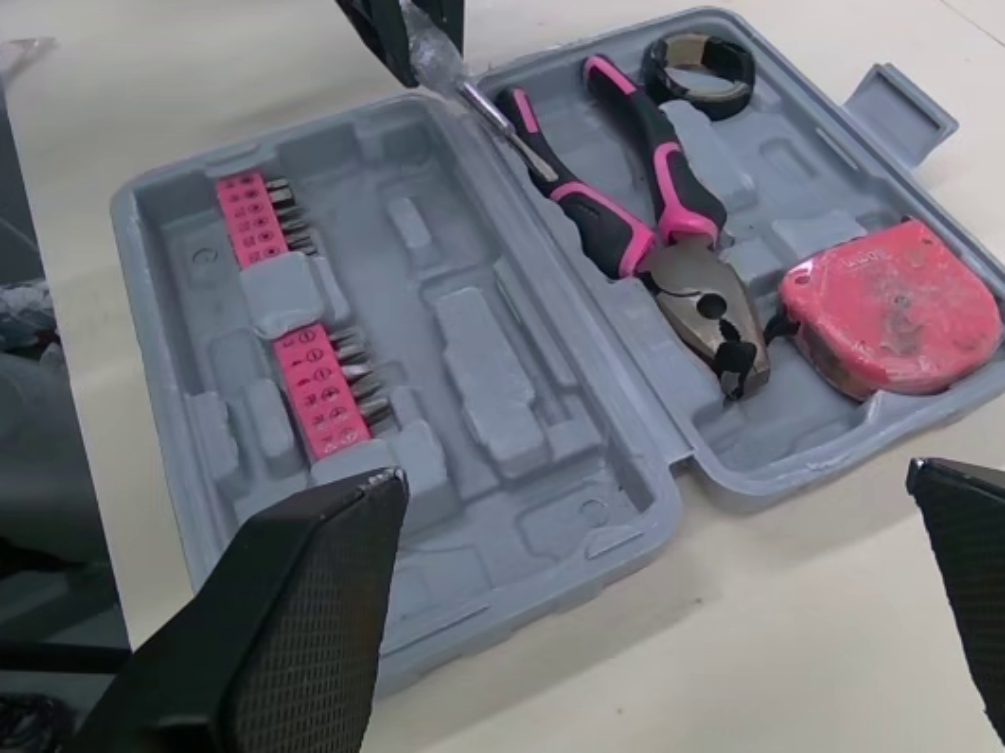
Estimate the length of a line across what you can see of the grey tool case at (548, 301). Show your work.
True span ≈ 26.4 cm
Edge pixels: (168, 479), (947, 116)
Span in the image = √((947 - 168)² + (479 - 116)²) = 859 px
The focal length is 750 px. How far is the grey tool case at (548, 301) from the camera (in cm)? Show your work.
Distance = focal length × true span / span in the image = 750 × 26.4 / 859 = 23.1 cm
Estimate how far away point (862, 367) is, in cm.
21.2
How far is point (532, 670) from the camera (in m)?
0.19
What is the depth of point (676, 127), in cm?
27.5
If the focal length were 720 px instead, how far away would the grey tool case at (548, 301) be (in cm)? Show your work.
Distance = focal length × true span / span in the image = 720 × 26.4 / 859 = 22.1 cm
